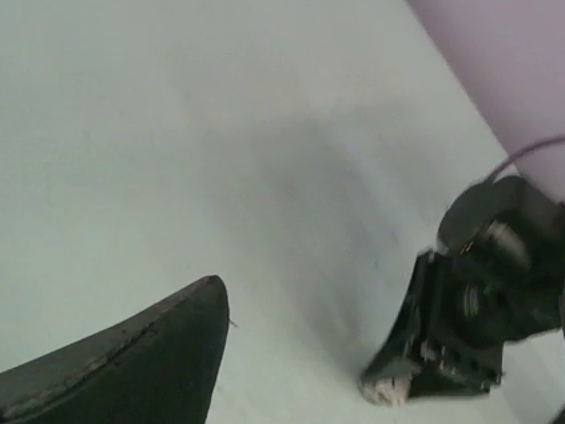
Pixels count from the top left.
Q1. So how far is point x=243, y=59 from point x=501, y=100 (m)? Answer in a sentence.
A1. The Euclidean distance from point x=243, y=59 to point x=501, y=100 measures 0.445 metres.

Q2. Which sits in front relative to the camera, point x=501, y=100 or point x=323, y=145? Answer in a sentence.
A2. Of the two, point x=501, y=100 and point x=323, y=145, the one nearest the camera is point x=323, y=145.

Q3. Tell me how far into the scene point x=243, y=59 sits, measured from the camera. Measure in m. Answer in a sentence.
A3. Point x=243, y=59 has a depth from the camera of 0.665 metres.

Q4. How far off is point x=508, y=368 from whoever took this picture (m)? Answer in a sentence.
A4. From where the picture was taken, point x=508, y=368 is about 0.618 metres away.

